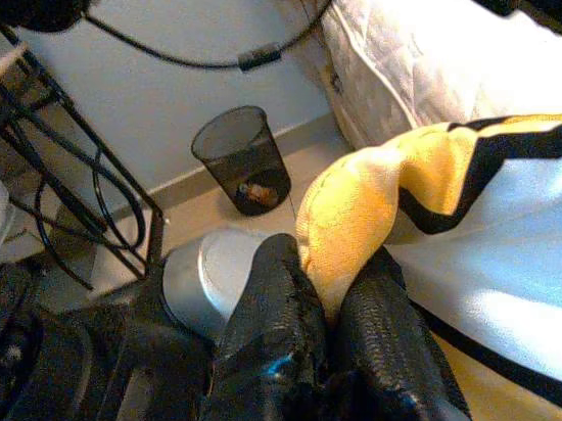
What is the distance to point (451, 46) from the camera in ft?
1.53

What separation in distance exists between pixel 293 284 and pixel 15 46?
1.12 metres

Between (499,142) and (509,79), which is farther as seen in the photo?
(509,79)

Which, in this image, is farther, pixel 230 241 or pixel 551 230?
pixel 230 241

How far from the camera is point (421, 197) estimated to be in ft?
0.28

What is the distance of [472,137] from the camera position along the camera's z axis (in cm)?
8.4

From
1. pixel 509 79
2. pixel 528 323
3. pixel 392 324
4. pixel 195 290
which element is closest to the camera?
pixel 392 324

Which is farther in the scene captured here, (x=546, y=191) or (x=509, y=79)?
(x=509, y=79)

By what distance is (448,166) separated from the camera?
83 millimetres

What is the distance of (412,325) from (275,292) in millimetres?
22

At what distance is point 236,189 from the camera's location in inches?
44.04

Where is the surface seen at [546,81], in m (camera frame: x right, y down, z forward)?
(0.228, -0.111, 0.353)

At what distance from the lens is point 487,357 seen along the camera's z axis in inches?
3.37

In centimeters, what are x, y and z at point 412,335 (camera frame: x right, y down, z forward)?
(2.0, 1.9, 6.1)

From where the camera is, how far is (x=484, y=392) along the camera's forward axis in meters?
0.09

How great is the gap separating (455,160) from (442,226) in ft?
0.05

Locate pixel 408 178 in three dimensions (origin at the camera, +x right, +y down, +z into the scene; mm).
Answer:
(25, -6, 81)

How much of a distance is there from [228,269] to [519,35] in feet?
1.17

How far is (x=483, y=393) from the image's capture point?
8.7cm

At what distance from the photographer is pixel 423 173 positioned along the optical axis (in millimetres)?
81

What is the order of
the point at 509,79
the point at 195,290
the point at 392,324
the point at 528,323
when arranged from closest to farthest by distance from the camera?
1. the point at 392,324
2. the point at 528,323
3. the point at 195,290
4. the point at 509,79

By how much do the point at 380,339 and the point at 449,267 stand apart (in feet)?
0.12
